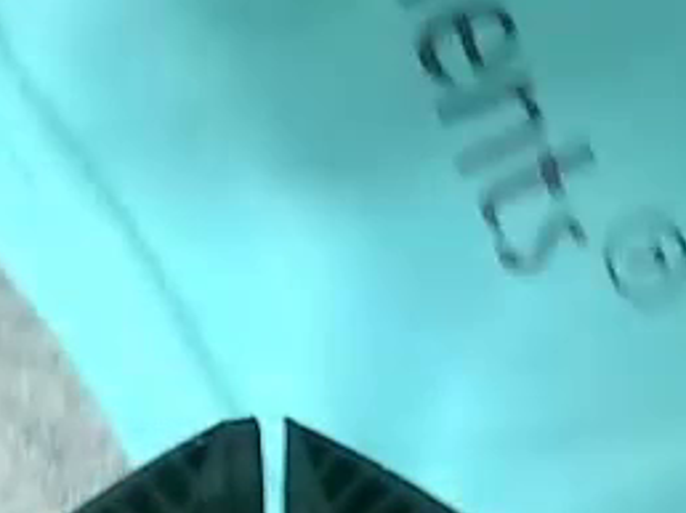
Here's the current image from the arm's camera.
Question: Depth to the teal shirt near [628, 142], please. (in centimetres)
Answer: The camera is 16 centimetres from the teal shirt near [628, 142].

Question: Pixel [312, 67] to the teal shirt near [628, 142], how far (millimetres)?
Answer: About 44 millimetres apart.

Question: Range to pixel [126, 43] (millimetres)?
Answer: Roughly 161 millimetres.

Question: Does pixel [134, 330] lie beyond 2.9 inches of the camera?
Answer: yes

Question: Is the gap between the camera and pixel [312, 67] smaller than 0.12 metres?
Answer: no

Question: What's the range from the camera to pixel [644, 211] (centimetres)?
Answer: 17 centimetres.

